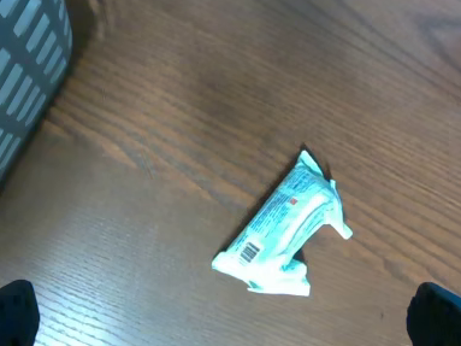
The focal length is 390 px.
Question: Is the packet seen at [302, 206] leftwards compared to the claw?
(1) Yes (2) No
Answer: 2

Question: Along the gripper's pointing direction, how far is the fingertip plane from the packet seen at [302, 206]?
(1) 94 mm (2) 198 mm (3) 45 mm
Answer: 2

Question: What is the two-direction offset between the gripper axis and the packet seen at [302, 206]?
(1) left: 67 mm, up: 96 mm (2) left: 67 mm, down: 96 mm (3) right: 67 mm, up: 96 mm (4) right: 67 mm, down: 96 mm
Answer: 4

